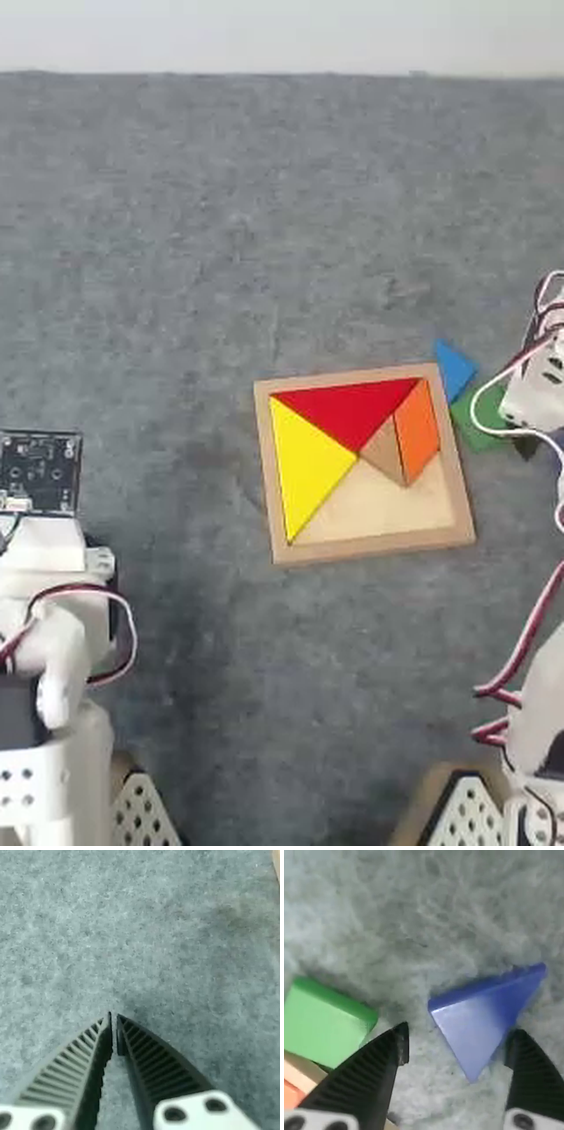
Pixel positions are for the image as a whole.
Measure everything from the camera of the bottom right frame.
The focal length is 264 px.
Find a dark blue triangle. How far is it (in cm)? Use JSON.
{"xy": [486, 1010], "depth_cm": 10.9}
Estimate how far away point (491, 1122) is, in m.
0.16
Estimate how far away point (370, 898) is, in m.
0.09
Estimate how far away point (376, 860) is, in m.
0.09
